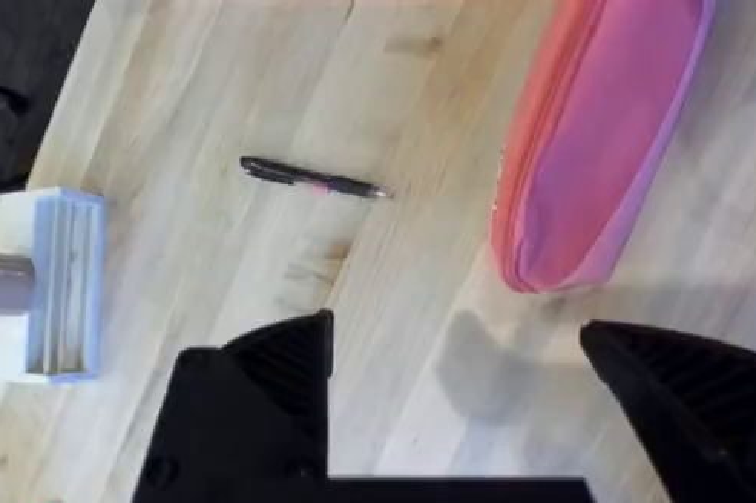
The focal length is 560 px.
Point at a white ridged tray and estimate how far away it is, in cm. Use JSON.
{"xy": [36, 347], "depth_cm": 52.9}
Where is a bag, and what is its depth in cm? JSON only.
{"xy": [604, 91], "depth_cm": 28.5}
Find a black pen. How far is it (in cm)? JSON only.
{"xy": [270, 170], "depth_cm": 46.4}
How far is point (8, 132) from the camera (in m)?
2.098
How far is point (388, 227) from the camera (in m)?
0.419
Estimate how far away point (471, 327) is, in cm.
38.5
